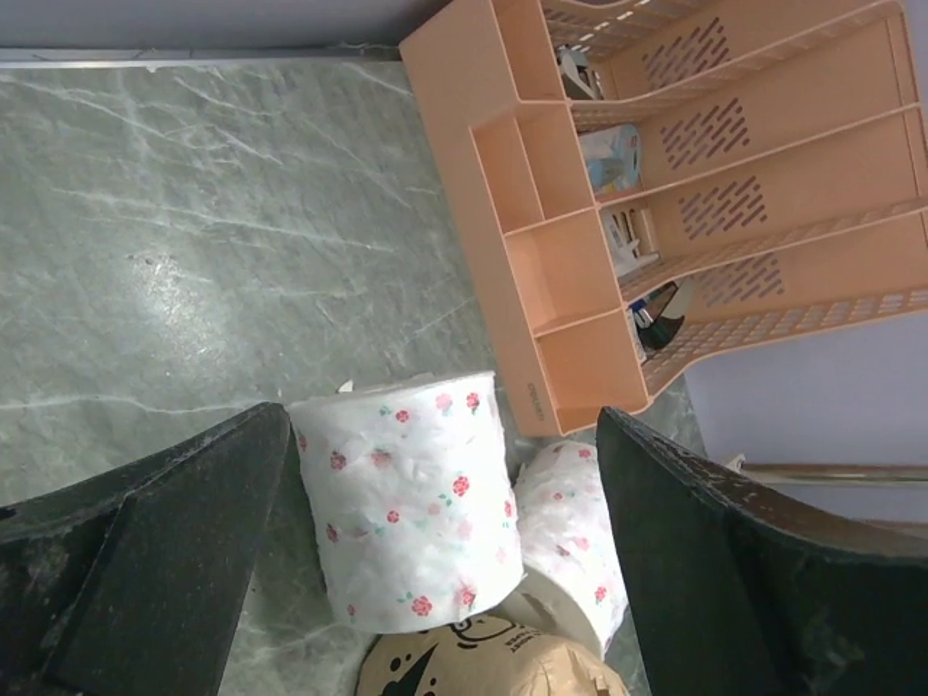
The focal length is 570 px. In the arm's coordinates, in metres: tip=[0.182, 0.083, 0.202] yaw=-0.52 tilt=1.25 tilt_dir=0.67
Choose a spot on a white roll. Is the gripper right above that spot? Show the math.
White roll: at (403, 460)
Going straight down, the gripper lands at: (180, 444)
Offset right in the picture ≈ 0.068 m
Offset up in the picture ≈ -0.008 m
Picture right, in the arm's axes = (cos(yaw), sin(yaw)) = (cos(-0.52), sin(-0.52)) = (0.868, -0.497)
Picture up, in the arm's axes = (-sin(yaw), cos(yaw)) = (0.497, 0.868)
Move = offset right · picture right + offset up · picture up = 0.068 · (0.868, -0.497) + (-0.008) · (0.497, 0.868) = (0.055, -0.041) m
Target = tip + move = (0.182, 0.083) + (0.055, -0.041) = (0.237, 0.042) m
Distance to move = √(0.055² + (-0.041)²) = 0.069 m
Lined up (within 0.02 m)? 0.069 ≥ 0.02, so no
